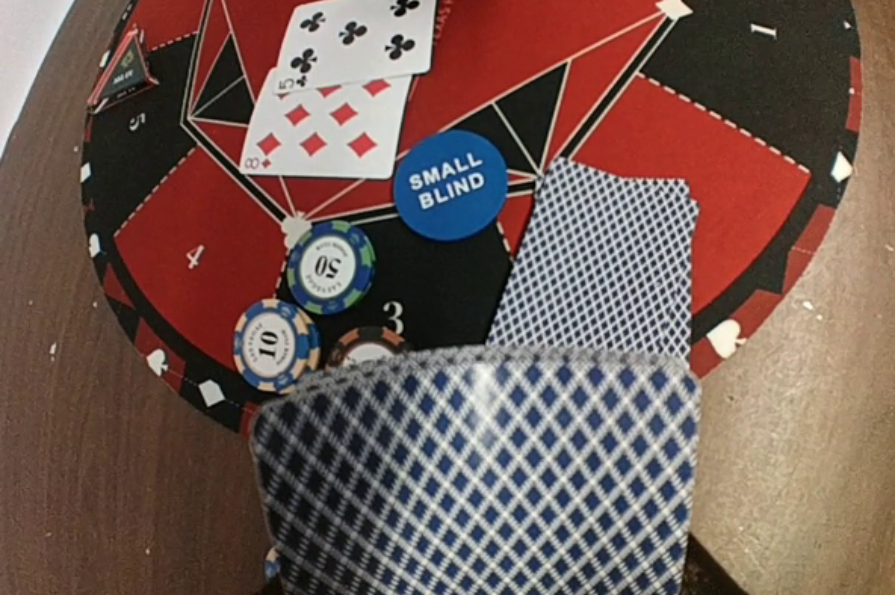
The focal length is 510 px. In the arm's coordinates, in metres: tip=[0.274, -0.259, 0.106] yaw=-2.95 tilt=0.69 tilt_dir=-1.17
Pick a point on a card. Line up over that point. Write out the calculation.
Card: at (374, 33)
Spot straight below the gripper: (502, 523)
Error right in the image: about -0.080 m
Error up in the image: about 0.196 m
Image right, in the arm's axes = (cos(yaw), sin(yaw)) = (cos(-2.95), sin(-2.95)) = (-0.982, -0.190)
Image up, in the arm's axes = (-sin(yaw), cos(yaw)) = (0.190, -0.982)
Move = error right * image right + error up * image up = -0.080 * (-0.982, -0.190) + 0.196 * (0.190, -0.982) = (0.116, -0.177) m
New position = tip + move = (0.274, -0.259) + (0.116, -0.177) = (0.390, -0.436) m
Length of the move = sqrt(0.116^2 + (-0.177)^2) = 0.212 m
Already lined up (within 0.02 m)? 0.212 >= 0.02, so no
